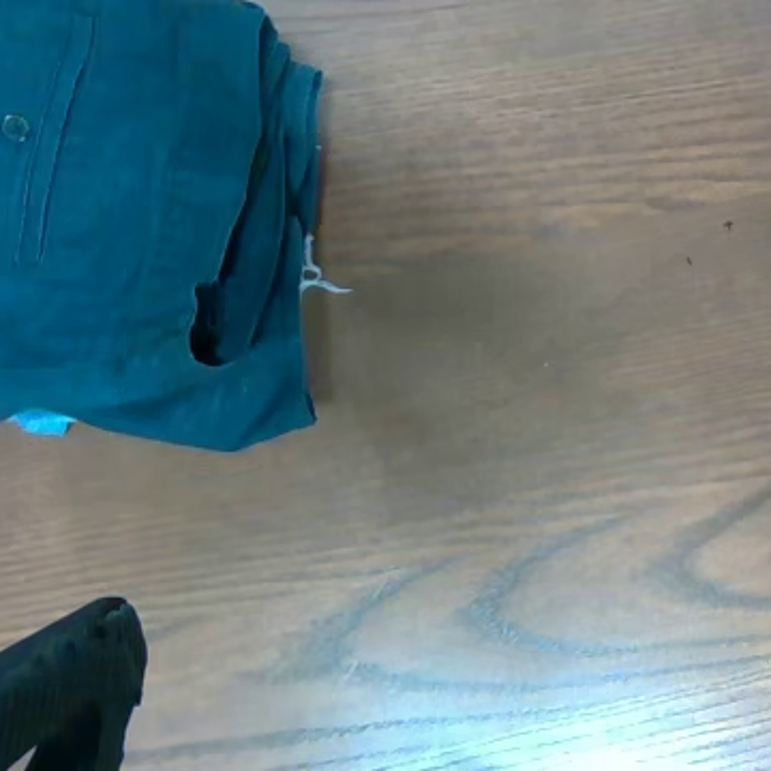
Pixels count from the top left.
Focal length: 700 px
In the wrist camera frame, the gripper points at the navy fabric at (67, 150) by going up.
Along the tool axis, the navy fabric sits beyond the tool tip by 30 centimeters.
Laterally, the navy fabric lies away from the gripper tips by 21 centimeters left.
